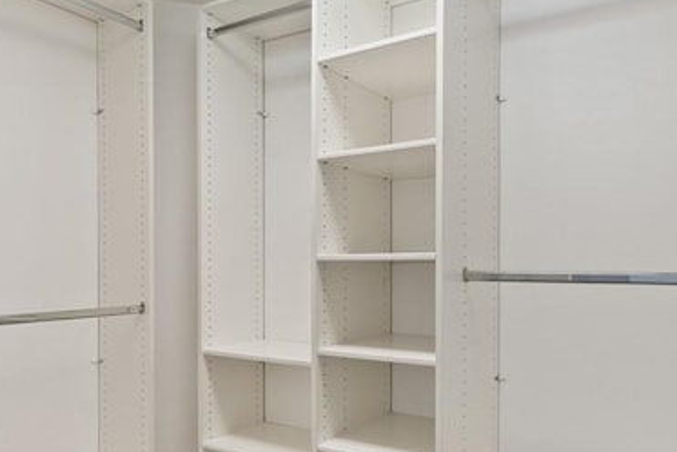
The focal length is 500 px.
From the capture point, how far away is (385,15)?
208cm

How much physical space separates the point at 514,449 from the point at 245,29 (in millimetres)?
2118

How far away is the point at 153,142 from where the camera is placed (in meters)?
2.32

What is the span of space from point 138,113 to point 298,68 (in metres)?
0.72

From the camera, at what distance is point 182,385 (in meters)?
2.53

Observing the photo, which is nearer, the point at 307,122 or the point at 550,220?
the point at 550,220

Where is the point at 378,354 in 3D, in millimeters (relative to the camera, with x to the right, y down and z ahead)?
(135, 408, 1542)

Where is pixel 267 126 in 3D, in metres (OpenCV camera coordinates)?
(-0.31, -0.47, 2.51)

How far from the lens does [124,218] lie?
7.74 feet

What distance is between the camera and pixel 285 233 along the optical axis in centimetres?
241

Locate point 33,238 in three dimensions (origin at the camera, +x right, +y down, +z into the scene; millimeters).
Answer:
(-1198, 61, 2247)

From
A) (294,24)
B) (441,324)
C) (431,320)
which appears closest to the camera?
(441,324)

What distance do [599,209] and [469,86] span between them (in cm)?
61

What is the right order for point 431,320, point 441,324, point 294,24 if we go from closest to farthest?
point 441,324
point 431,320
point 294,24

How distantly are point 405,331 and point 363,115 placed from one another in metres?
0.88

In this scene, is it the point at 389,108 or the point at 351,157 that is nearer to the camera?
the point at 351,157

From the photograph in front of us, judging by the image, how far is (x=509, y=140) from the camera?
1.76 m

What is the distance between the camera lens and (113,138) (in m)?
2.42

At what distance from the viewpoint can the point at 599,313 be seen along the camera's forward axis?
1.54 meters

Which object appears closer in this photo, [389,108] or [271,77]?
[389,108]

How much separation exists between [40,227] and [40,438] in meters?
0.86

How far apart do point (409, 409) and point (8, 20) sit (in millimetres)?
2186

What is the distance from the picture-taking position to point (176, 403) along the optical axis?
2520 mm
